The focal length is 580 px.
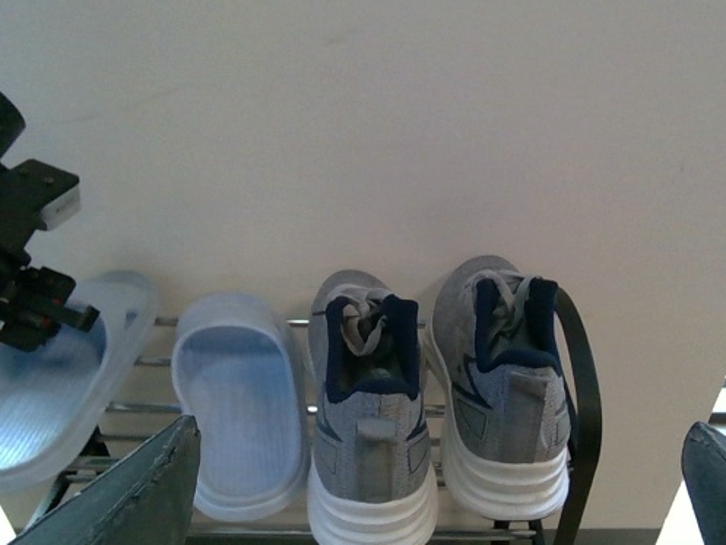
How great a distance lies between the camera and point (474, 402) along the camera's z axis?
366 millimetres

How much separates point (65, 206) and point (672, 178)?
0.481 m

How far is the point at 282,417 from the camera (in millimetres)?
463

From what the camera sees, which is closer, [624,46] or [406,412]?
[406,412]

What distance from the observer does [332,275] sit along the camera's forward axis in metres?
0.565

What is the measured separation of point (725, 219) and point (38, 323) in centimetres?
57.1

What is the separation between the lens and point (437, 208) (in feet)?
1.745

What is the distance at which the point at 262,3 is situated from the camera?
0.462m

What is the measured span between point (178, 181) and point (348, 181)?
0.152m

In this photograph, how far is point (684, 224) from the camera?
0.524 meters

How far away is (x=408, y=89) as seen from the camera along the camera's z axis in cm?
48.6

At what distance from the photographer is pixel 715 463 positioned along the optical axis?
0.278 ft

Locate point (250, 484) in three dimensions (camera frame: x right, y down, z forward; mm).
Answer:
(-83, 157, 427)

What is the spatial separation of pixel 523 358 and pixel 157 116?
1.202ft

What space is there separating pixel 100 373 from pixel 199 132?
21.8cm

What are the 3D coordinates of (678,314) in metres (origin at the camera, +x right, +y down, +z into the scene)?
(0.318, 0.042, 0.566)

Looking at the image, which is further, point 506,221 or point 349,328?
point 506,221

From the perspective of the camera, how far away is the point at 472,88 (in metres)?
0.482

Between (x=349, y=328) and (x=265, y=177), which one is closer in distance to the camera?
(x=349, y=328)

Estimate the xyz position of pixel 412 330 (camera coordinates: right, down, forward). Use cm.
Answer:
(3.4, 3.9, 38.9)

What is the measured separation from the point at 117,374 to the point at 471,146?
33.8 cm
